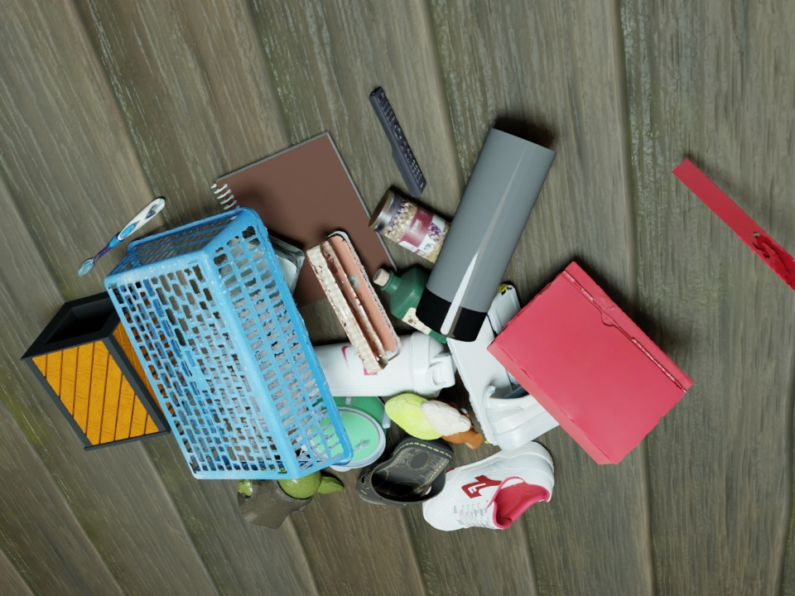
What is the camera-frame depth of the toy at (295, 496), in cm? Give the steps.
Edges: (238, 503), (343, 489)
True size across the line of sight ≈ 17.3 cm
Size in the image = √((343 − 238)² + (503 − 489)²) = 106 px
Focal length ≈ 760 px
Distance from the camera = focal length × true size / size in the image = 760 × 17.3 / 106 = 124.0 cm
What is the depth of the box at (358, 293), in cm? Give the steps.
Edges: (324, 239), (386, 365)
True size across the line of sight ≈ 18.1 cm
Size in the image = √((386 − 324)² + (365 − 239)²) = 140 px
Distance from the camera = focal length × true size / size in the image = 760 × 18.1 / 140 = 98.3 cm
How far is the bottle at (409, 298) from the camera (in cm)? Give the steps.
Edges: (417, 265), (437, 341)
True size across the line of sight ≈ 10.4 cm
Size in the image = √((437 − 417)² + (341 − 265)²) = 79 px
Distance from the camera = focal length × true size / size in the image = 760 × 10.4 / 79 = 100.1 cm
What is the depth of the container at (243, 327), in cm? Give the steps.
Edges: (173, 227), (276, 479)
True size across the line of sight ≈ 35.6 cm
Size in the image = √((276 − 173)² + (479 − 227)²) = 272 px
Distance from the camera = focal length × true size / size in the image = 760 × 35.6 / 272 = 99.5 cm
